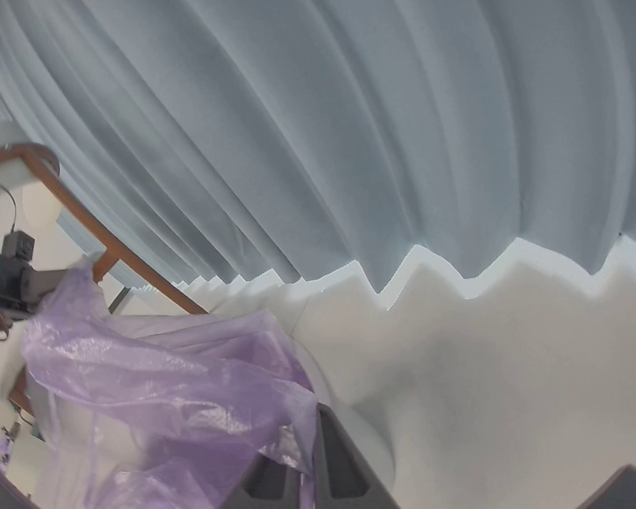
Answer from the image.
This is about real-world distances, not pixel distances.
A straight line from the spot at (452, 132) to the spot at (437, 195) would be 11.4 centimetres long.
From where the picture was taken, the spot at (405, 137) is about 30.4 centimetres away.
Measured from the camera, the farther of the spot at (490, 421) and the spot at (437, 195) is the spot at (437, 195).
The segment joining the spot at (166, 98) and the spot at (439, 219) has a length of 50.3 centimetres.
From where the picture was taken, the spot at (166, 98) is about 32.1 centimetres away.
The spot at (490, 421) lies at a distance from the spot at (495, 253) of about 25.2 centimetres.
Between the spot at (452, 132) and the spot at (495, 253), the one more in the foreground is the spot at (452, 132).
